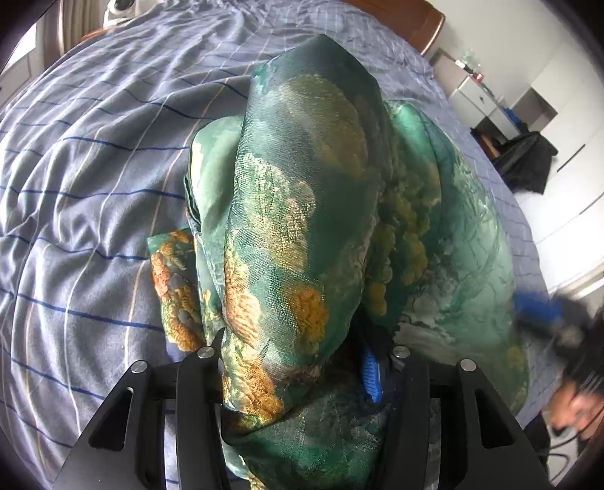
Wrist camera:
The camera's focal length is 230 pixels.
So how far away from us is the large green garment at (x=302, y=188) in this picture?
=> roughly 57 mm
Need depth of the surface at (x=160, y=337) from the camera.
=> roughly 105 mm
quick check: the surface at (x=229, y=271) or the surface at (x=131, y=219) closer to cam?
=> the surface at (x=229, y=271)
Taking depth into account, what's the distance between the large green garment at (x=302, y=188) and the surface at (x=210, y=75)?
=> roughly 272 mm
Range to the surface at (x=360, y=381)?
=> roughly 79 mm
please estimate depth for the surface at (x=194, y=68)
=> roughly 232 mm
What depth would a depth sensor at the camera report for the surface at (x=142, y=337)?
=> roughly 100 mm
Along the viewing direction, how far away is the surface at (x=210, y=75)?
=> roughly 209 mm
